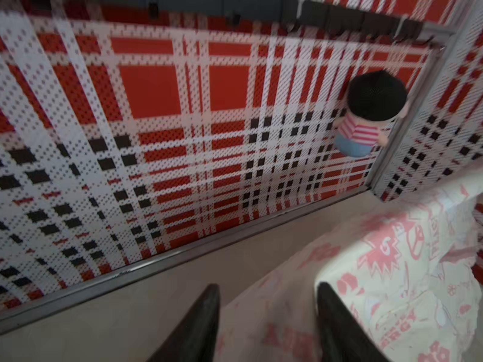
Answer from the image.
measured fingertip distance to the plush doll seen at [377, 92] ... 427 mm.
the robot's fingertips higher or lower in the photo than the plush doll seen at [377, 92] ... Lower.
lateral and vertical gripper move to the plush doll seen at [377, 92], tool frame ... 217 mm right / 50 mm up.
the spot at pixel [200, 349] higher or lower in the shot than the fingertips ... Lower.
